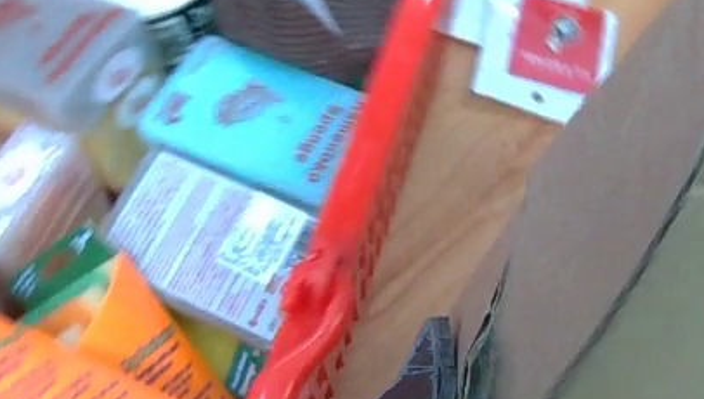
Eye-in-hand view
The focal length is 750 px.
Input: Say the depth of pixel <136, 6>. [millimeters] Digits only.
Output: 440
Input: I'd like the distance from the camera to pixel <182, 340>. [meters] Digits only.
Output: 0.36
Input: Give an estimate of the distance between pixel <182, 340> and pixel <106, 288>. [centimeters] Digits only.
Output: 4
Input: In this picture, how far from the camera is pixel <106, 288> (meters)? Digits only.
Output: 0.35
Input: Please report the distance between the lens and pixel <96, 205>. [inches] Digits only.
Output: 17
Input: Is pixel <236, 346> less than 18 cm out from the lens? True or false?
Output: false
